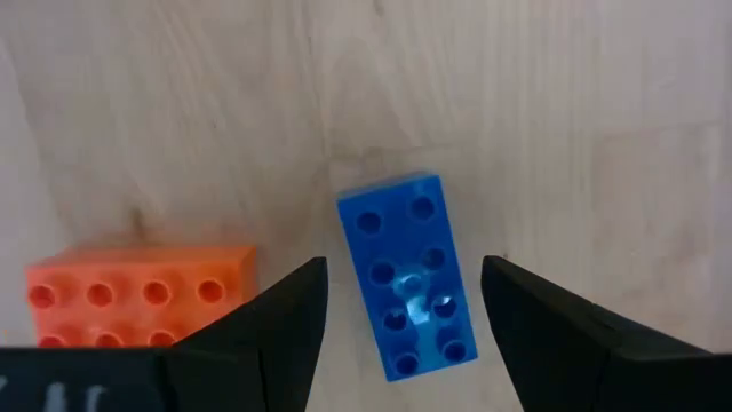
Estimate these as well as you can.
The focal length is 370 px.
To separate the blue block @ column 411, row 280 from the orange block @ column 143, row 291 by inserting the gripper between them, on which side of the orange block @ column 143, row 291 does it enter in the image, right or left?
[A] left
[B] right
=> B
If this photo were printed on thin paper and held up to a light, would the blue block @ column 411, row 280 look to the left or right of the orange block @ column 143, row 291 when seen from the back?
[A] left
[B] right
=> A
